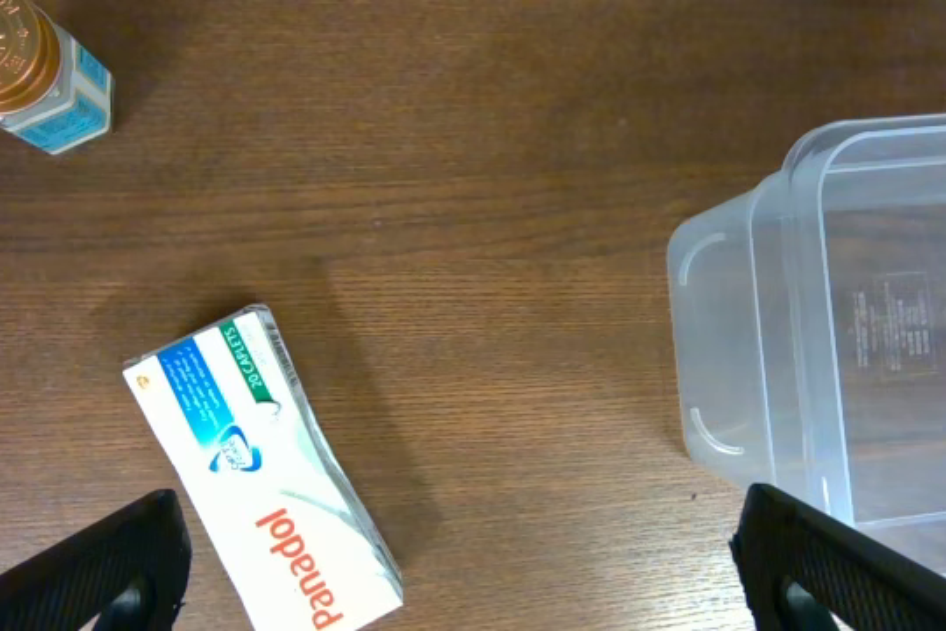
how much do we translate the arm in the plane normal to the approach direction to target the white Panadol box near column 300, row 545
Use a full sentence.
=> To aim the arm at the white Panadol box, jog it 5.7 centimeters to the left and 8.5 centimeters down.
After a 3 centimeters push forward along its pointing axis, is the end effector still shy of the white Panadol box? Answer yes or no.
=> Yes.
